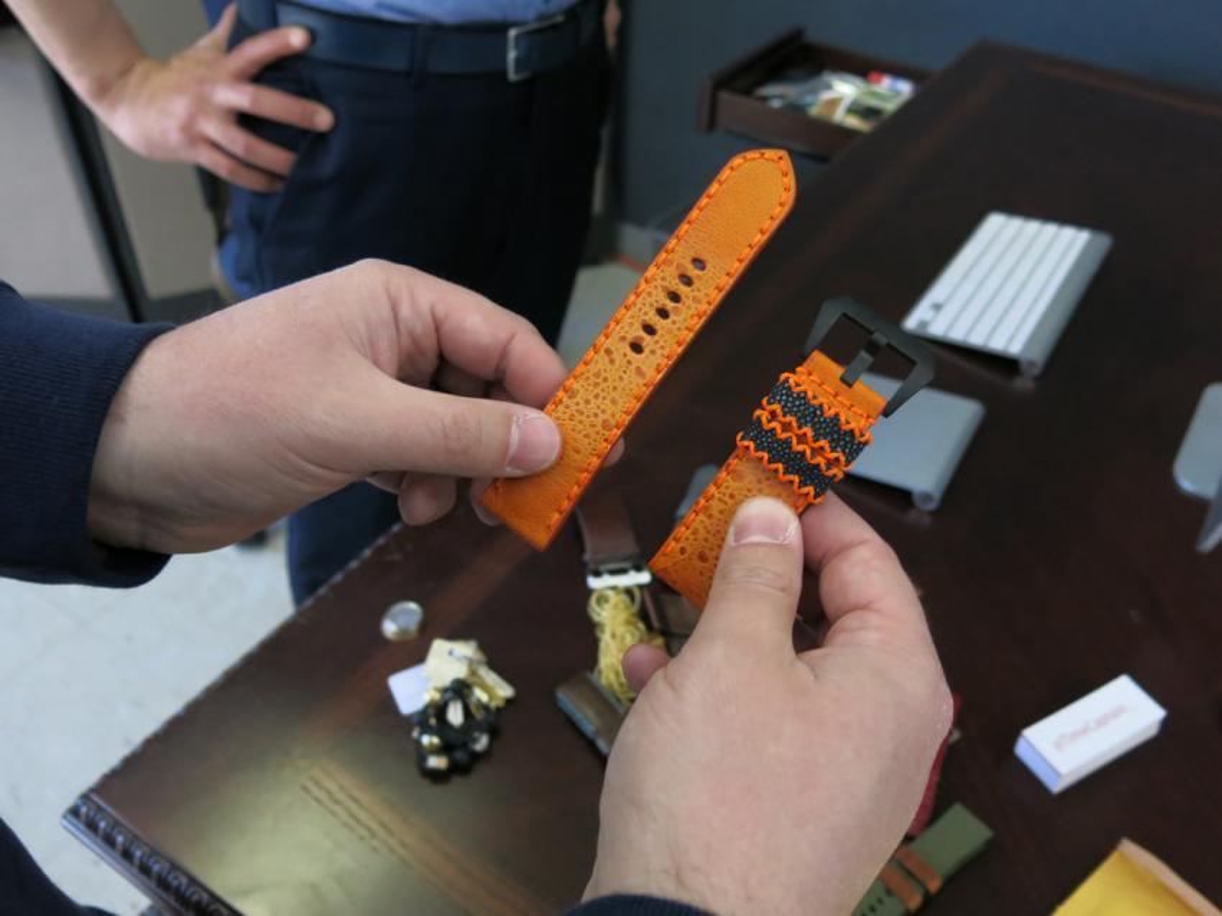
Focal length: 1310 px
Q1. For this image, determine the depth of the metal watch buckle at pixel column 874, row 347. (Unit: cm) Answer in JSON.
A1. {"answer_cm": 33.5}

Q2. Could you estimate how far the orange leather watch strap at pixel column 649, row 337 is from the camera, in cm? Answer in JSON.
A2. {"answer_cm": 33.7}

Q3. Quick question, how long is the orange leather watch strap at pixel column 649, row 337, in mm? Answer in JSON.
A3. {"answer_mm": 118}

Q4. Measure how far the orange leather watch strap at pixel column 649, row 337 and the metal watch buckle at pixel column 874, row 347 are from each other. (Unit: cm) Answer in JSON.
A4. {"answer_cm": 5.8}

